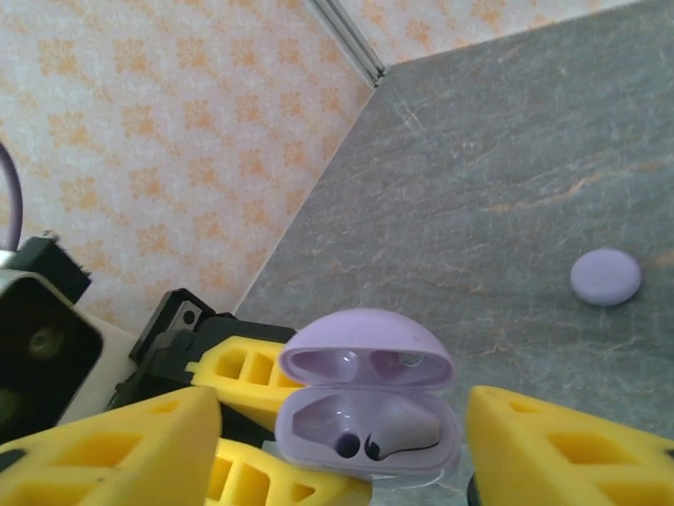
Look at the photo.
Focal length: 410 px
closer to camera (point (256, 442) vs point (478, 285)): point (256, 442)
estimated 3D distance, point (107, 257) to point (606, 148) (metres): 0.683
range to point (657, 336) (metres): 0.302
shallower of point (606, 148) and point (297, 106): point (606, 148)
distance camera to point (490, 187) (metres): 0.484
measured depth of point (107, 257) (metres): 0.640
